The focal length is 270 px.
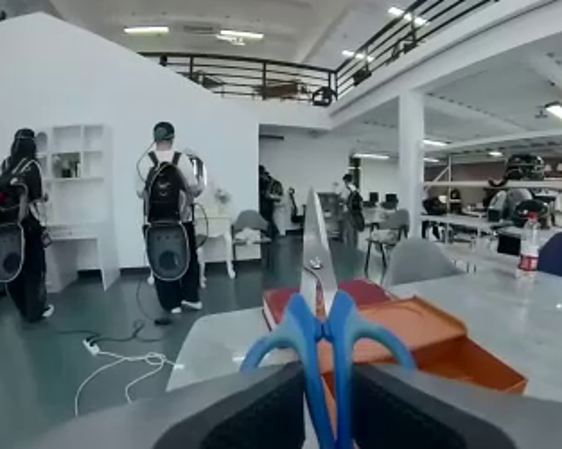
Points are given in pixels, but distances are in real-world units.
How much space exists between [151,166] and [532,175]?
3.207 m

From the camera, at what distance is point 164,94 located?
3.206 metres

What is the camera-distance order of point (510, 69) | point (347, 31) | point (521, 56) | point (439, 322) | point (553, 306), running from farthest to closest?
1. point (347, 31)
2. point (510, 69)
3. point (521, 56)
4. point (553, 306)
5. point (439, 322)

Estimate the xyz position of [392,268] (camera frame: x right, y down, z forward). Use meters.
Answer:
(0.483, 0.194, 1.106)

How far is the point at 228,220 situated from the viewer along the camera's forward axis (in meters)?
3.228

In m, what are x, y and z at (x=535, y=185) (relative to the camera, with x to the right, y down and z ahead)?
(2.045, -0.339, 1.615)

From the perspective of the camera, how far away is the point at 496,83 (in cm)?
279.4

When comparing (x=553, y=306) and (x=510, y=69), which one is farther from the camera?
(x=510, y=69)

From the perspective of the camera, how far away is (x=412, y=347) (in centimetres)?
31.7

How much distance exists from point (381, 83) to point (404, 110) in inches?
27.97

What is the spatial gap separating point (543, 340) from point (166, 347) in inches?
79.20

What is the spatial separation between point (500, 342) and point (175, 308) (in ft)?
7.967

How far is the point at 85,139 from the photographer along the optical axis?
2980 mm

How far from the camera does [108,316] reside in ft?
7.113

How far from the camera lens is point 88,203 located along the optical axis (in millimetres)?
3066

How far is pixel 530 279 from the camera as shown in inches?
24.99

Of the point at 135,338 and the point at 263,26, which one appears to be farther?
the point at 263,26
